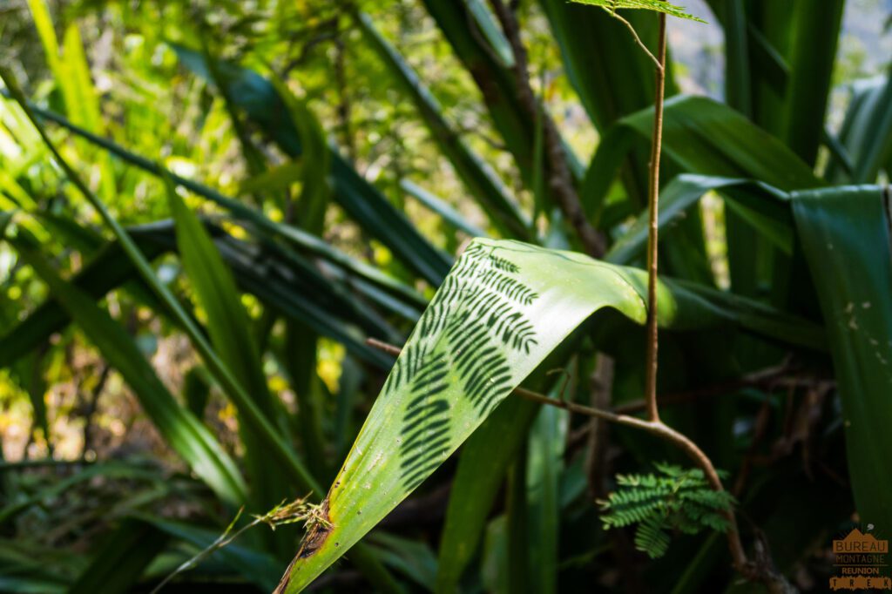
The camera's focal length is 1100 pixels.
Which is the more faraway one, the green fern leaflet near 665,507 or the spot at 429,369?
The green fern leaflet near 665,507
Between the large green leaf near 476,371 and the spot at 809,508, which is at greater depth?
The spot at 809,508
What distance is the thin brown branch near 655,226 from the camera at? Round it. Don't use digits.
Twenty-five inches
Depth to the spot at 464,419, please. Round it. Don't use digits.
Twenty-three inches
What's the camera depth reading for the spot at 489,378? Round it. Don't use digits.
Twenty-three inches
